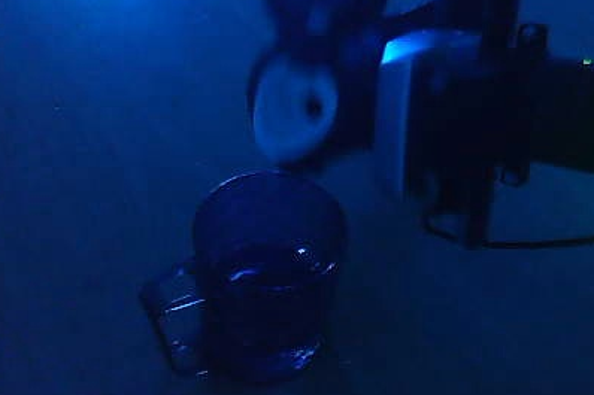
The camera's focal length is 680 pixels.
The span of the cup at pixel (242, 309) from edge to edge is 7.5 centimetres.
